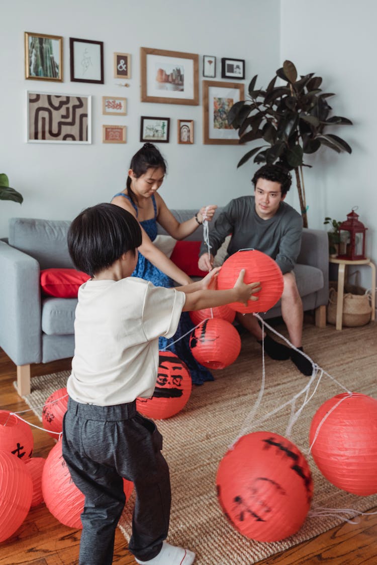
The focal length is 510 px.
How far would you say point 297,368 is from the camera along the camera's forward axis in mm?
2830

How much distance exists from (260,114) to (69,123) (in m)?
1.32

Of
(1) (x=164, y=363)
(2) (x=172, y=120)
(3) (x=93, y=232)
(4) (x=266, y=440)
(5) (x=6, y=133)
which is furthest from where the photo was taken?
(2) (x=172, y=120)

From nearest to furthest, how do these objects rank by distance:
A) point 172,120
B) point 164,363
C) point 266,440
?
point 266,440, point 164,363, point 172,120

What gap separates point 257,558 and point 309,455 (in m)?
0.60

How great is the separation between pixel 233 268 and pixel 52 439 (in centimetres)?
105

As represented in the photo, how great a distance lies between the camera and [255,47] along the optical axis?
405 cm

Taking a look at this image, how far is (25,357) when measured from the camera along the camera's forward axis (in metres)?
2.44

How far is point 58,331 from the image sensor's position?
8.09 feet

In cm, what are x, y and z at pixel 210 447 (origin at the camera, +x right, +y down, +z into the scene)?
(9, 65, 200)

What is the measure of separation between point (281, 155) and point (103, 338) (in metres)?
2.68

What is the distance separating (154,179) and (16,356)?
1064 mm

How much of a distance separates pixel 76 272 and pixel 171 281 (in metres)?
0.49

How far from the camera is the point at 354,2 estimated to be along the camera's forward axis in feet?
11.7

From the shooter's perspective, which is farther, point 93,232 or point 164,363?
point 164,363

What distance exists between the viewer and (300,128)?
11.9 ft

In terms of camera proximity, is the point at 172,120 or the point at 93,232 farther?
the point at 172,120

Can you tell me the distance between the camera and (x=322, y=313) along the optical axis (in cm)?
357

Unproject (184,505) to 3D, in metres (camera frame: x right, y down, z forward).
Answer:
(-0.01, 0.73, 1.67)

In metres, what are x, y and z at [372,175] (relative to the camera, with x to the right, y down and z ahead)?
(1.31, -0.77, 3.64)

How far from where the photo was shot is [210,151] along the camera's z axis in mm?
3928

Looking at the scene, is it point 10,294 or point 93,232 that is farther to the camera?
point 10,294

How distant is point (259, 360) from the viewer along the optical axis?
2955 mm
